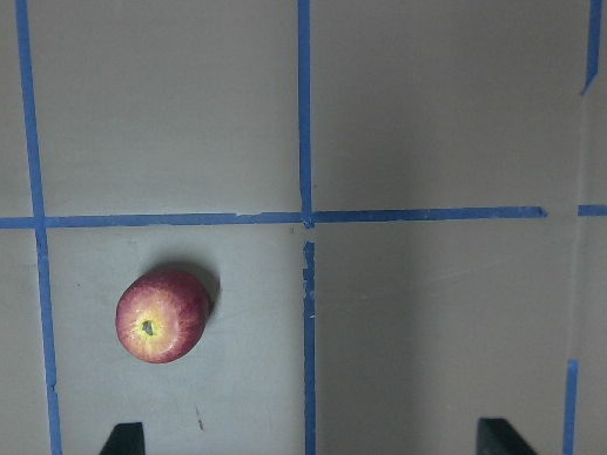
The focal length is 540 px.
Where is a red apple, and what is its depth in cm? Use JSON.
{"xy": [162, 317], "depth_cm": 43.3}
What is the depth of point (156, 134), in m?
0.475
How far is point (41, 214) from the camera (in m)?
0.487
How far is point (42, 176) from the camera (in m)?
0.482
